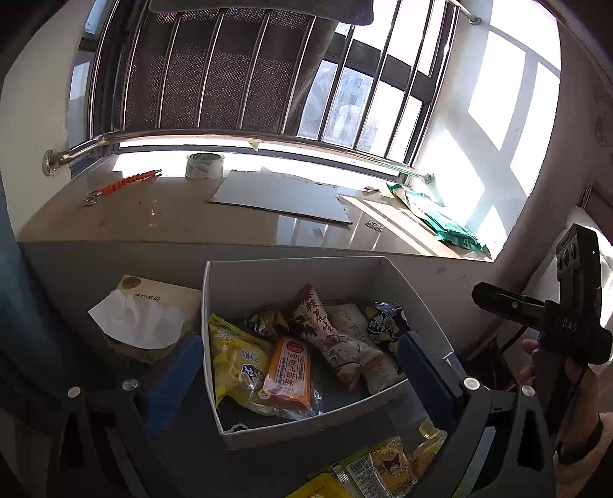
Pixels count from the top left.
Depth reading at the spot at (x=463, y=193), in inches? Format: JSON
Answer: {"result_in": 26.4}
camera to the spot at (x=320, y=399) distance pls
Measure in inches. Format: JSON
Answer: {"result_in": 11.1}
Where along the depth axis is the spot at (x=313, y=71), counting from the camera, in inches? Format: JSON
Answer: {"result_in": 20.7}
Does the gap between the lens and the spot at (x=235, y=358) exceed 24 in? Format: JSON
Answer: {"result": false}
